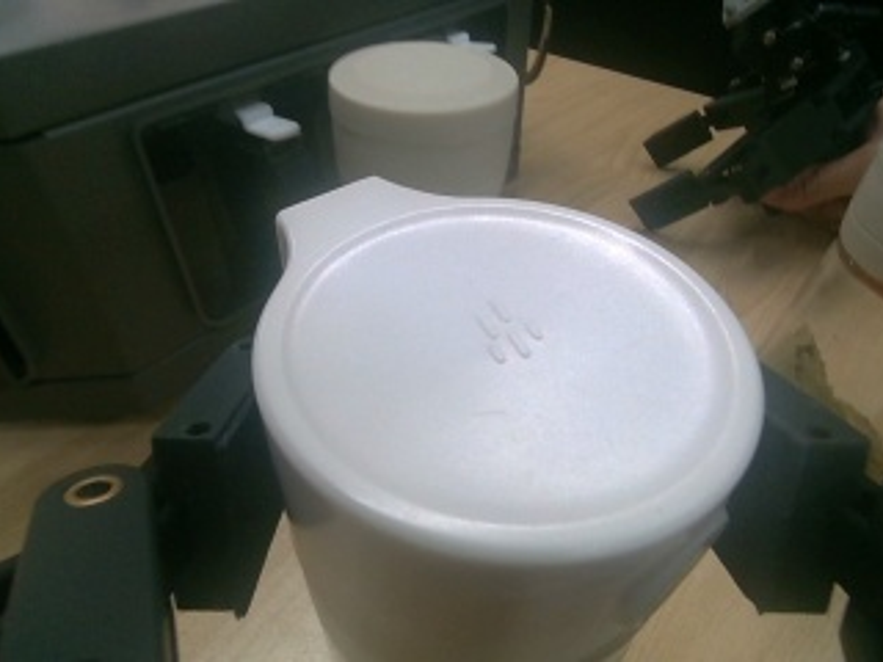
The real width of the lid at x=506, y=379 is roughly 6.1 cm.
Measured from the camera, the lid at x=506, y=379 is 7.2 cm away.
